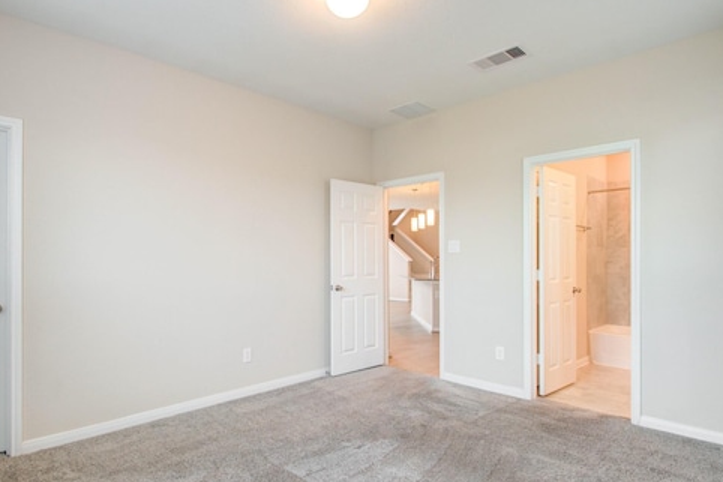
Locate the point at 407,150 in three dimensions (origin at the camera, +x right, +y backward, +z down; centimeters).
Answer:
(49, -480, -100)

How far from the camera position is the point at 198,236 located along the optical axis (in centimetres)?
344

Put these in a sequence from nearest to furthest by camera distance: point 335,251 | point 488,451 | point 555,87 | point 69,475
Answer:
point 69,475
point 488,451
point 555,87
point 335,251

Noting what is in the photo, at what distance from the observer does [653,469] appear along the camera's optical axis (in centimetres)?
256

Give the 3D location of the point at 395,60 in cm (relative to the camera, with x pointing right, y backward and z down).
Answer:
(25, -334, -139)

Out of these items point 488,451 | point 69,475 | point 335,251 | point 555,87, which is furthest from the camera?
point 335,251

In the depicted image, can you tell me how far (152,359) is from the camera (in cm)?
312

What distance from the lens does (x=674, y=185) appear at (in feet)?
10.5

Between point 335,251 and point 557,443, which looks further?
point 335,251

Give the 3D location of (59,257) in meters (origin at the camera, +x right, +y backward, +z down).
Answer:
(-2.04, -2.70, 0.11)

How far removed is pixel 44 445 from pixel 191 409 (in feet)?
3.31

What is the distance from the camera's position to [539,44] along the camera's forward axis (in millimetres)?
3164

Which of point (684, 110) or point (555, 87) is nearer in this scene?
point (684, 110)

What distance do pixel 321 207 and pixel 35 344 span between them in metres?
2.76

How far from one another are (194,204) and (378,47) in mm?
1891

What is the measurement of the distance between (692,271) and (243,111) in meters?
3.73

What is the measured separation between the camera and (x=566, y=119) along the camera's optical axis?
3.69 metres

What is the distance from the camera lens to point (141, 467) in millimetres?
2386

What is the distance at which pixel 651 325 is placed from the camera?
322cm

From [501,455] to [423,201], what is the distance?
6.47m

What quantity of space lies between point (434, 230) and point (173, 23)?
8.96m

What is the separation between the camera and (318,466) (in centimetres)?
247

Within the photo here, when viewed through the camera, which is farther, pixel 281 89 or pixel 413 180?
pixel 413 180
